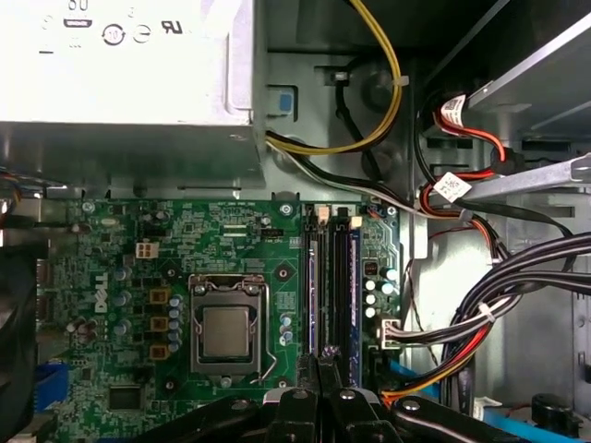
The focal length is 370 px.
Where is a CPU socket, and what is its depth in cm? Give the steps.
Location: (226, 302)
Opposite edges: (228, 275), (228, 376)
Size in pixels = 376 − 275 = 101 px
Actual size ≈ 6.6 cm
Depth = focal length × actual size / size in pixels = 370 × 6.6 / 101 = 24.2 cm
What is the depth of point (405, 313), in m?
0.262
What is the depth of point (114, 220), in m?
0.245
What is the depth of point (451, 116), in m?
0.200
